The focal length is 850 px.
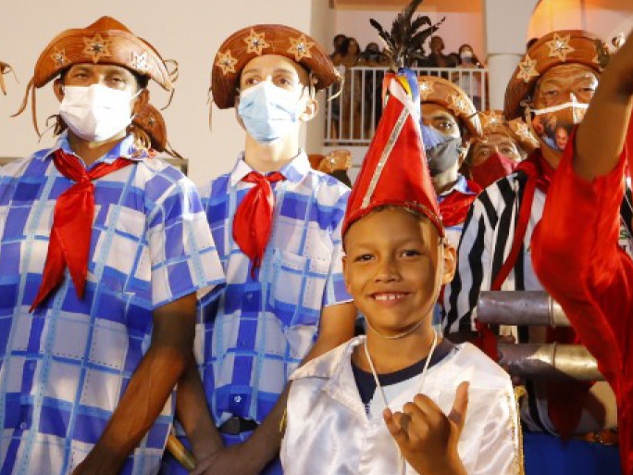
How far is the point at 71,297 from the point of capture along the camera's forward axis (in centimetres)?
269

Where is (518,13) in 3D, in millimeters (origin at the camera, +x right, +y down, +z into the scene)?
(2623, -2889, 10457)

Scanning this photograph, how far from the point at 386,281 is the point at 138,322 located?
110 cm

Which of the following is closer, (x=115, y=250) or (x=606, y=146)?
(x=606, y=146)

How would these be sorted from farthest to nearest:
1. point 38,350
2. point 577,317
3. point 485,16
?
point 485,16
point 38,350
point 577,317

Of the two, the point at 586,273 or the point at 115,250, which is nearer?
the point at 586,273

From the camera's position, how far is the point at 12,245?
2.73 meters

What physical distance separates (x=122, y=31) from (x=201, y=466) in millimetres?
1513

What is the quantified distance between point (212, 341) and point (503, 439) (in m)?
1.48

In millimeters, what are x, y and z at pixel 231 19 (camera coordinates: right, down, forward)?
(-807, -2119, 8148)

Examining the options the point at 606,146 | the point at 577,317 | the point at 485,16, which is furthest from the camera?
the point at 485,16

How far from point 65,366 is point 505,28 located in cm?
894

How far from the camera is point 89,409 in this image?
2.64m

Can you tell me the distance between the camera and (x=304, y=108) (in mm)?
3246

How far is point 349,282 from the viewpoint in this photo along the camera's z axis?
6.40 ft

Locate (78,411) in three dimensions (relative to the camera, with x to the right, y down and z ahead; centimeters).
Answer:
(-66, 47, 263)

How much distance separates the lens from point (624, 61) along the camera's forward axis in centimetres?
141

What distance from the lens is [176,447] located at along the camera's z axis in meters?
2.78

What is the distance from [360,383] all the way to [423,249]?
0.33 meters

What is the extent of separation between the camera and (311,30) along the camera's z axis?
28.5ft

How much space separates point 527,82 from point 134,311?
154cm

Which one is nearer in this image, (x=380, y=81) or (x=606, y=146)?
(x=606, y=146)

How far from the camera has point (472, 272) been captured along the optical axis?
2.72 metres
